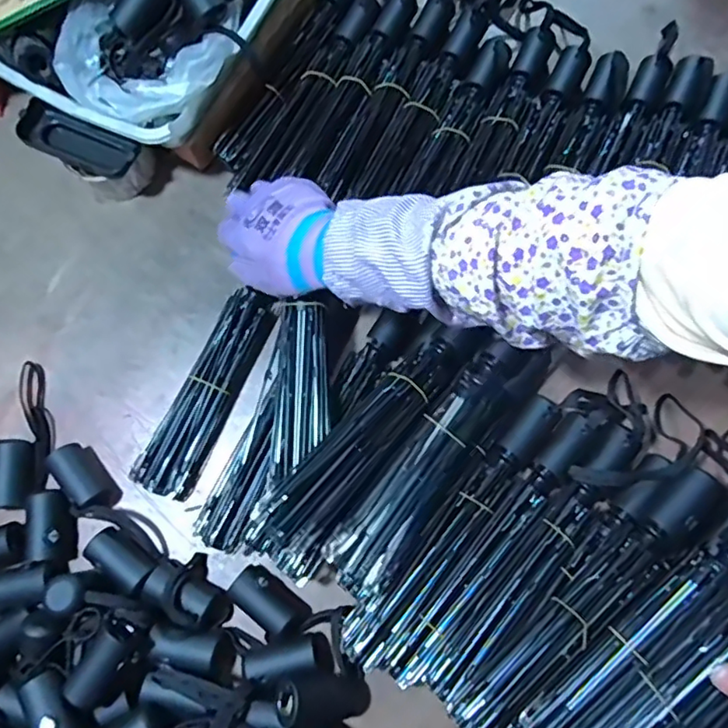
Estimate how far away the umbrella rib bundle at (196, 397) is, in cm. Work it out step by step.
Endpoints: (257, 292), (156, 494)
Physical span ≈ 21.4 cm
Apparent span = √((257 - 156)² + (494 - 292)²) = 226 px
Focal length ≈ 570 px
Depth = focal length · physical span / apparent span = 570 · 21.4 / 226 = 54.0 cm
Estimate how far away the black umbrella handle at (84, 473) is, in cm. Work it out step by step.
Endpoints: (65, 445), (109, 507)
Physical span ≈ 7.0 cm
Apparent span = √((109 - 65)² + (507 - 445)²) = 76 px
Depth = focal length · physical span / apparent span = 570 · 7.0 / 76 = 52.5 cm
